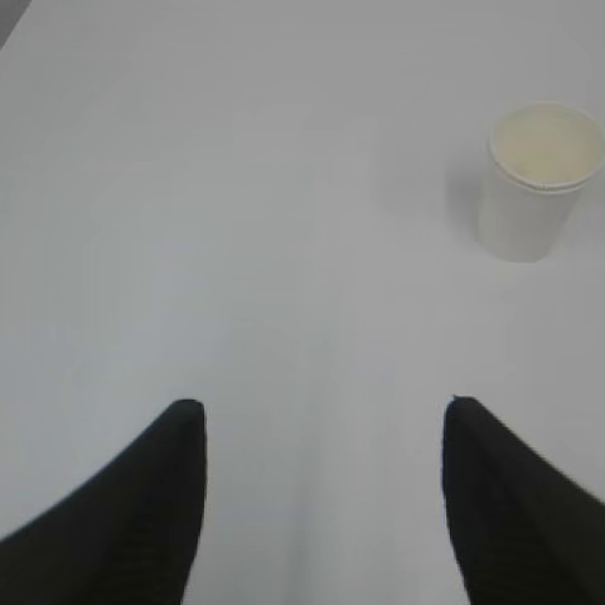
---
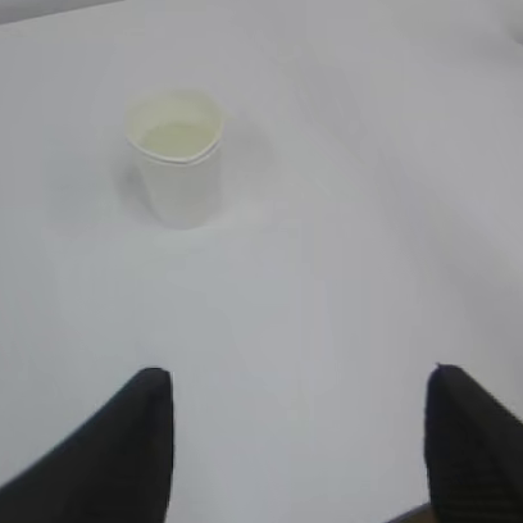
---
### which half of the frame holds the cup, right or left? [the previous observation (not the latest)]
right

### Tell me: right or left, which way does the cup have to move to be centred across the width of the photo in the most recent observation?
right

